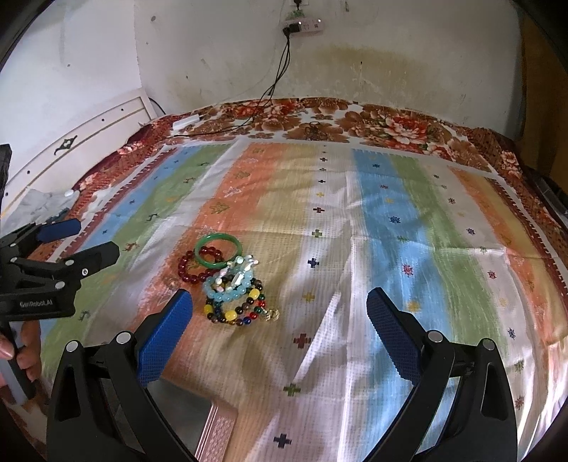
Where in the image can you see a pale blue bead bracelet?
[229,286]

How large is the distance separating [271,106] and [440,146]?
73.2 centimetres

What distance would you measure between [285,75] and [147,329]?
104.4 cm

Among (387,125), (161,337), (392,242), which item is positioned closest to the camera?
(161,337)

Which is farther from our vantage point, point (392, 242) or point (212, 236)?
point (212, 236)

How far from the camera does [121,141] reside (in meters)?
0.83

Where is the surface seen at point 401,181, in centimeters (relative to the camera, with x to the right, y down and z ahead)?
(28.6, -12.5, 46.2)

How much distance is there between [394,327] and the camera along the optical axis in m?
0.08

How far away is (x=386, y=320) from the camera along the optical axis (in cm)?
8.8

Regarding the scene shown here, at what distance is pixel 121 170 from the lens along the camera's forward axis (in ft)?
2.05

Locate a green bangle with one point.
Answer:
[218,250]

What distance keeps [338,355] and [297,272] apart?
0.411 ft

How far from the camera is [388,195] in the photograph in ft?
1.36

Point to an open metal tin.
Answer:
(199,423)

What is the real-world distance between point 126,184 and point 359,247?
0.67 m

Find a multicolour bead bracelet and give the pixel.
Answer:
(235, 311)

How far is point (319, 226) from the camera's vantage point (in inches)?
13.93

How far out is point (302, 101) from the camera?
0.84 metres

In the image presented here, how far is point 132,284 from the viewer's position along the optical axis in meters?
0.28

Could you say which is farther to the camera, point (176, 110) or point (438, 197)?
point (176, 110)

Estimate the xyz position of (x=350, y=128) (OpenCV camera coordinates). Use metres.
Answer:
(0.247, -0.383, 0.712)

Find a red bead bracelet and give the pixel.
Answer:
[191, 264]
